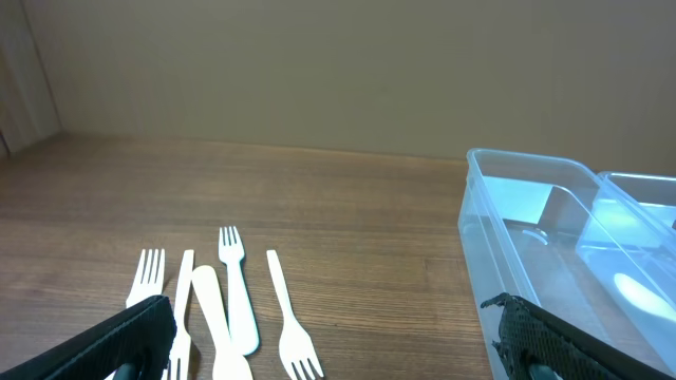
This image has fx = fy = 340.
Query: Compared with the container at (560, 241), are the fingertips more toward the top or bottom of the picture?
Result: The fingertips are closer to the bottom edge than the container at (560, 241).
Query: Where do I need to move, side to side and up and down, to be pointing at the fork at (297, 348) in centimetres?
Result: Jog 3.2cm left and 15.8cm down.
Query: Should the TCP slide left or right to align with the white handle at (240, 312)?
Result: I'd say left.
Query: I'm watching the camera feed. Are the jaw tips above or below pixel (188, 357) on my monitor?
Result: The jaw tips appear above pixel (188, 357) in the photo.
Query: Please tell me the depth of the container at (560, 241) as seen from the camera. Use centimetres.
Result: About 41.5cm from the camera.
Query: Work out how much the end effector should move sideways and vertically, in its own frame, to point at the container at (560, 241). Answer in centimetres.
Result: Move the gripper 27.0cm right and 16.5cm down.
